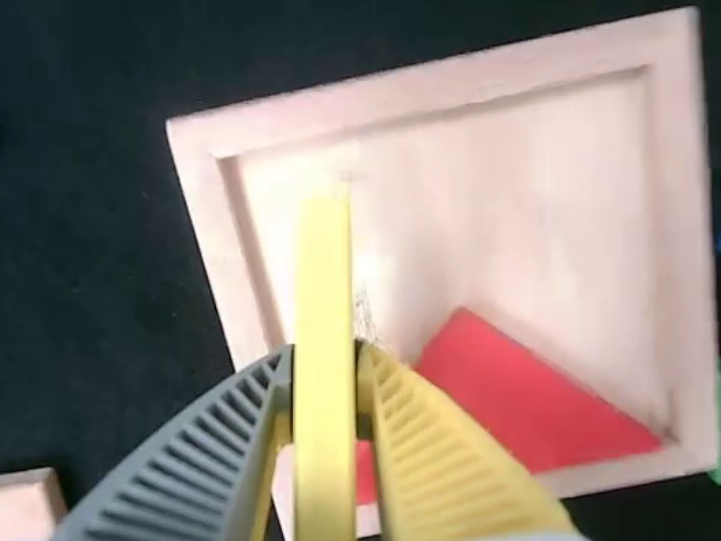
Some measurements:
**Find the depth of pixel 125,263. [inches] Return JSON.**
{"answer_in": 6.6}

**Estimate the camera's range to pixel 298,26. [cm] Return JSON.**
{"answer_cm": 16.0}

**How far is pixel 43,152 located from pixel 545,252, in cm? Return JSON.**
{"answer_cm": 13.7}

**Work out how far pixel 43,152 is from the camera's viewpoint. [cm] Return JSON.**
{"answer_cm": 16.1}

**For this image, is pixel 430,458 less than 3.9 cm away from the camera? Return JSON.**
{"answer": false}

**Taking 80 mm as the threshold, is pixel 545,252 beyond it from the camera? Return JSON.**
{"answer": true}

